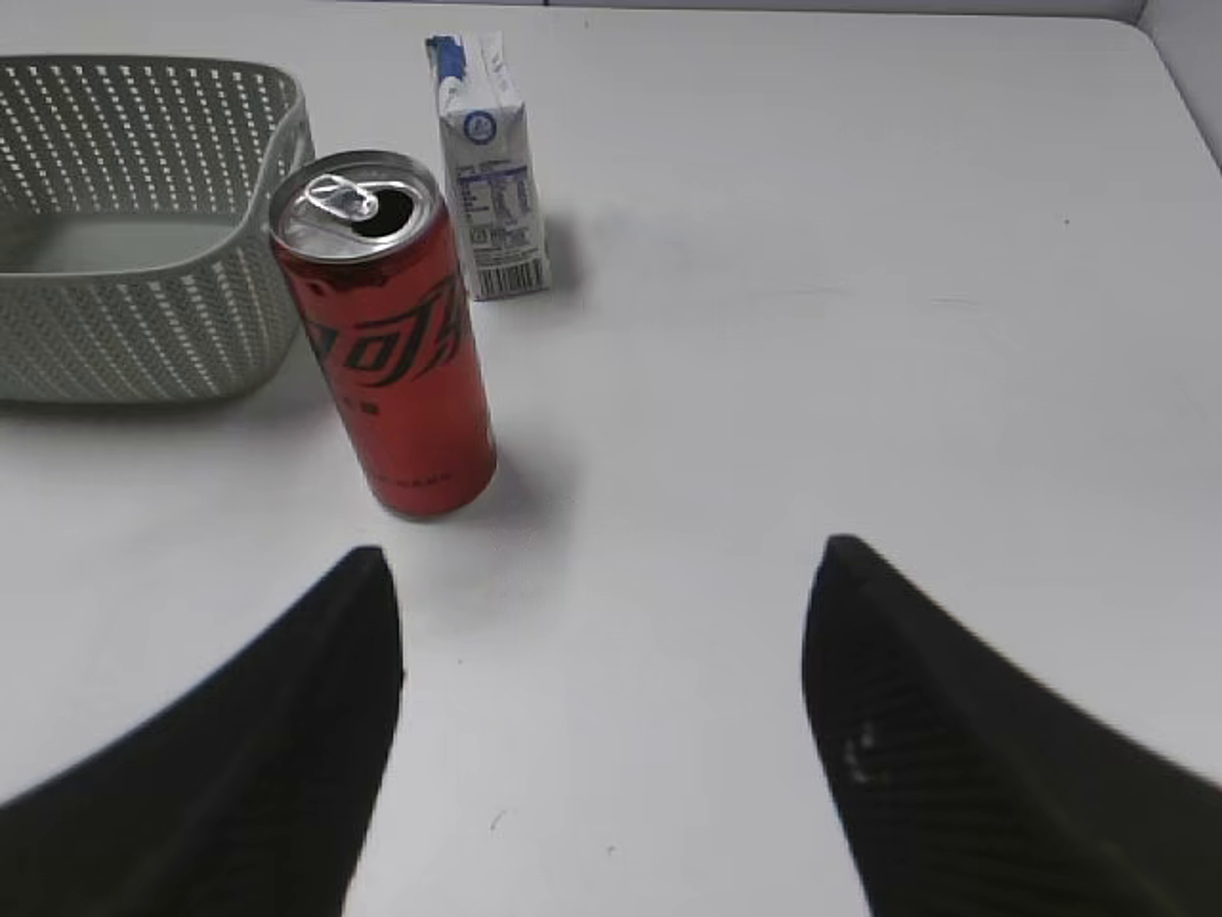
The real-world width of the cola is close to 5 cm.
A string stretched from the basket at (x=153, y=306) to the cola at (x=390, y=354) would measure 11 cm.
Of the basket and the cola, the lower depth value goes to the cola.
